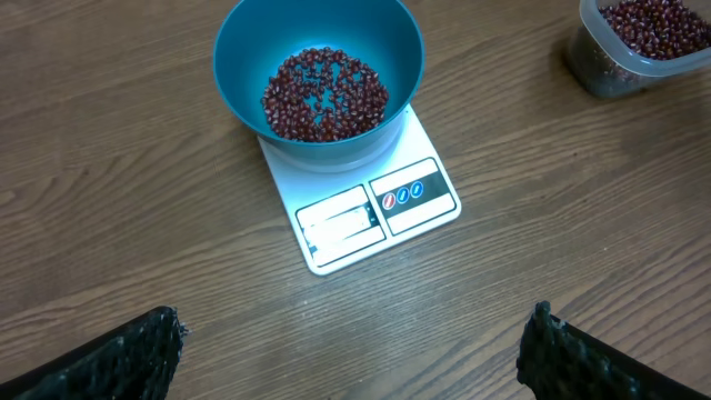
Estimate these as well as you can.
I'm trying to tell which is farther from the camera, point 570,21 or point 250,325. point 570,21
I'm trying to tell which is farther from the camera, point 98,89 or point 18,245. point 98,89
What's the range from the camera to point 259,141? 368 mm
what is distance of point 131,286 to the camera 322 mm
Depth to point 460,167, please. 366 mm
